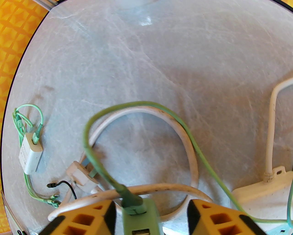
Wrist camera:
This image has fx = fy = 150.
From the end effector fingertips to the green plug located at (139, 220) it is 0.019 m.
